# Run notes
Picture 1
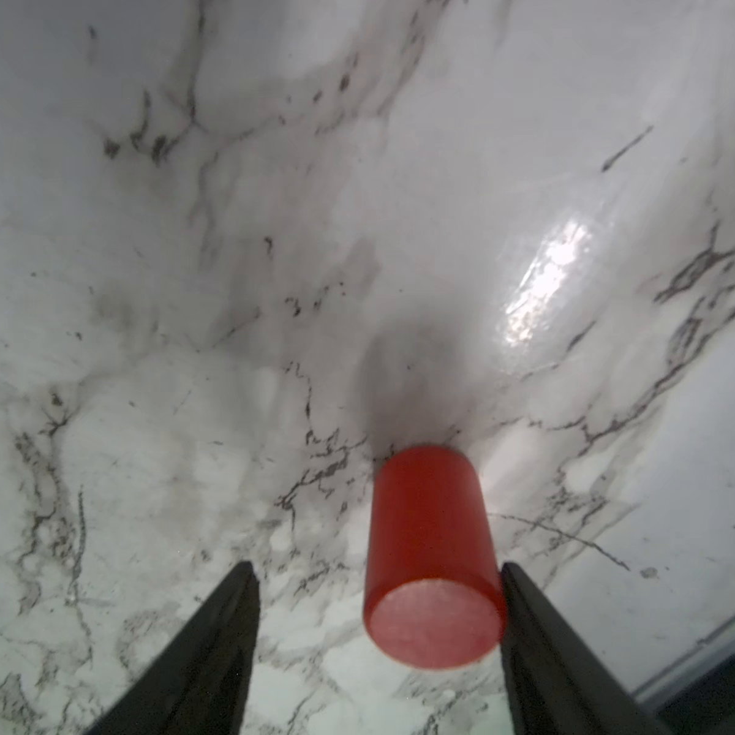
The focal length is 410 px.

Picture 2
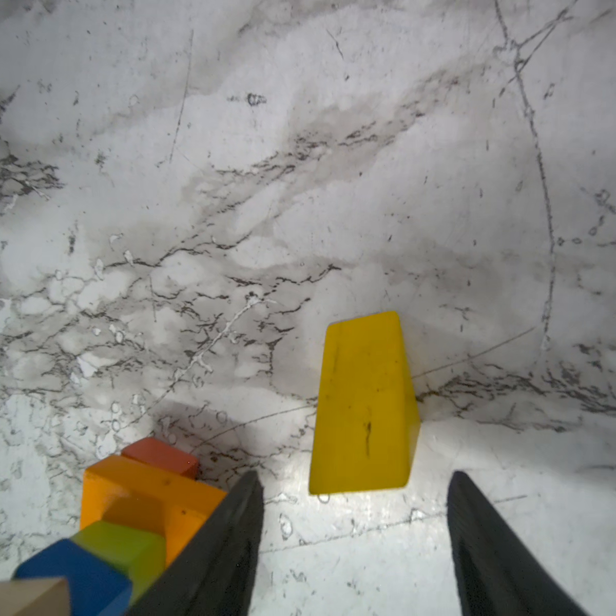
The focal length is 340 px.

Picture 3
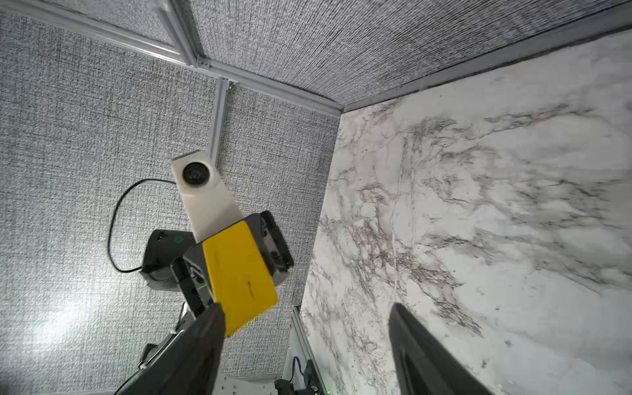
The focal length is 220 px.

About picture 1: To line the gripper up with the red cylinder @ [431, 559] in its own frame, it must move 1.7 cm up.
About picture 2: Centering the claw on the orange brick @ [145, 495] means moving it 7.6 cm to the left and 3.0 cm down.
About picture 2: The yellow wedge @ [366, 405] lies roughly 2.3 cm from the fingertips.
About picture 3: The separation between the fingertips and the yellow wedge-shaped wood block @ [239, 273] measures 4.7 cm.
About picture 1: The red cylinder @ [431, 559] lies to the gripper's right.
